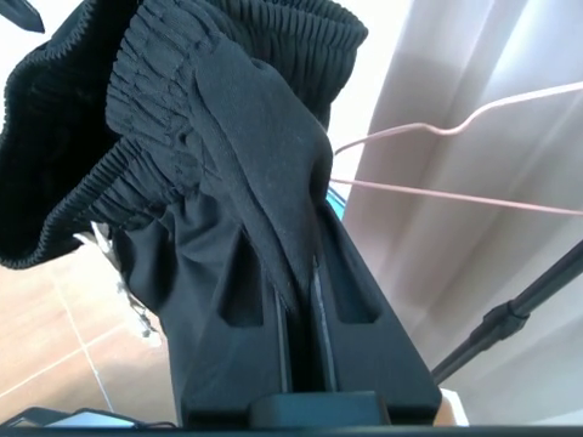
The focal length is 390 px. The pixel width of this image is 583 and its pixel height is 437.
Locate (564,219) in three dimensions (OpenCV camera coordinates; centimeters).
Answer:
(40.8, 0.1, 62.1)

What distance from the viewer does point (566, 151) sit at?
61.2 cm

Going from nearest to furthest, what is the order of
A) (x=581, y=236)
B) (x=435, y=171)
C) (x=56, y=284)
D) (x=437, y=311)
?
(x=581, y=236), (x=435, y=171), (x=437, y=311), (x=56, y=284)

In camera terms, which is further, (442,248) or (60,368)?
(60,368)

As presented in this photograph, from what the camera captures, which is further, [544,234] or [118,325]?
[118,325]

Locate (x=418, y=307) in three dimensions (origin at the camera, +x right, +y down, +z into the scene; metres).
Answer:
(0.356, 0.253, 1.140)

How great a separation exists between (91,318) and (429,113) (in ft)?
3.88

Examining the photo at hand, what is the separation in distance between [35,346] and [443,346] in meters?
1.22

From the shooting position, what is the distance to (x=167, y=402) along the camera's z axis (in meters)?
1.13

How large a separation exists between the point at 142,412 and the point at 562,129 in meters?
1.21

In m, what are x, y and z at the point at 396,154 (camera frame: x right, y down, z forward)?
(0.227, -0.140, 0.880)

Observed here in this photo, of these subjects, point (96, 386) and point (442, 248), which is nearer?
point (442, 248)

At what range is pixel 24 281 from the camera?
1301 millimetres

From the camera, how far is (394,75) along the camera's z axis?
75.1 centimetres

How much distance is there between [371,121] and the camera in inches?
32.91

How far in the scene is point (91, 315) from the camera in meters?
1.26

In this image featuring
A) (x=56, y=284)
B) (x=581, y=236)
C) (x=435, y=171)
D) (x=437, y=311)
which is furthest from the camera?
(x=56, y=284)

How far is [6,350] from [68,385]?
0.25 meters

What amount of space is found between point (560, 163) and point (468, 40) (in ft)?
0.80

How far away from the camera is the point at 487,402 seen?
1.05 meters

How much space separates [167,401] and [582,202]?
111.6 cm

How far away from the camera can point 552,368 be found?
2.731ft

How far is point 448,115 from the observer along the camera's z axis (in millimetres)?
772
